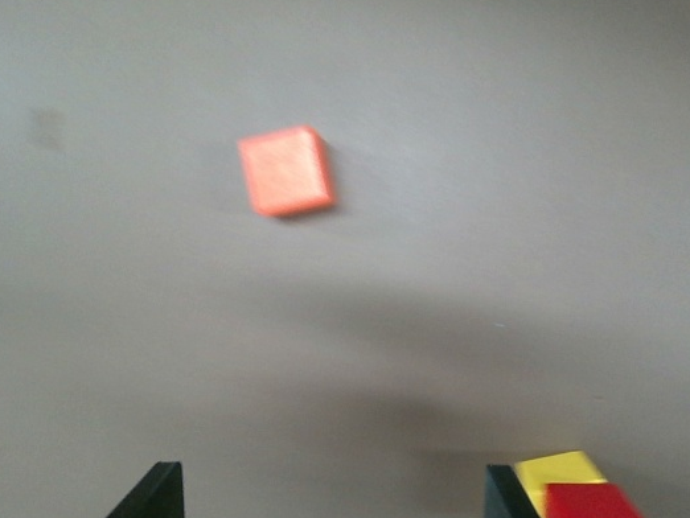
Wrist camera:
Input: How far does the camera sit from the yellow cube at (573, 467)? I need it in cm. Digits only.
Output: 38.0
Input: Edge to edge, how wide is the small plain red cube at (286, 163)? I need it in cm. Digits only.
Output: 5.5
